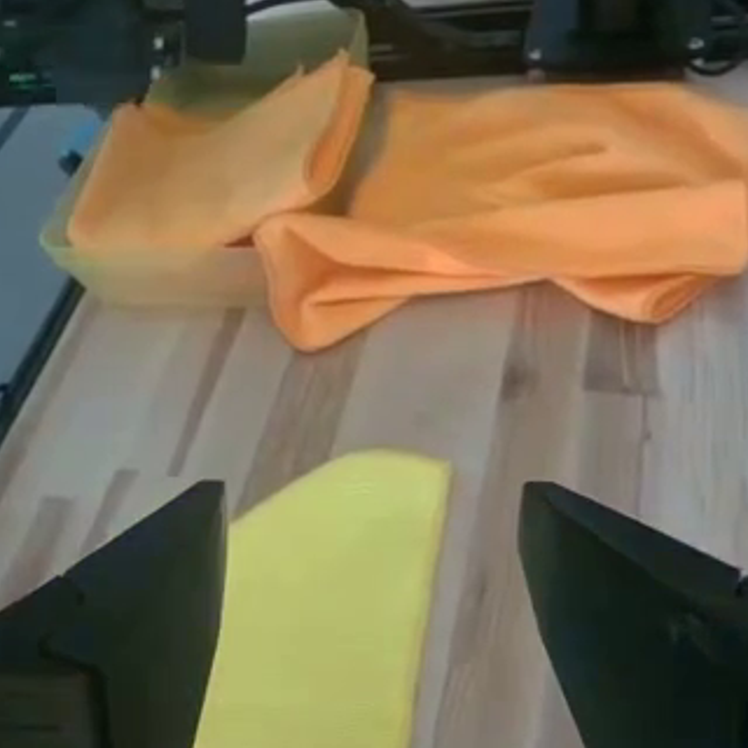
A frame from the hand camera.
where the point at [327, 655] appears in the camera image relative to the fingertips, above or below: below
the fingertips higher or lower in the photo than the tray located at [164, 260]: lower
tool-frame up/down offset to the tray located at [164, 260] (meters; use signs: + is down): 0.047
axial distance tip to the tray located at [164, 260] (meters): 0.396
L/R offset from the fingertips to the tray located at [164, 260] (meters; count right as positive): -0.101
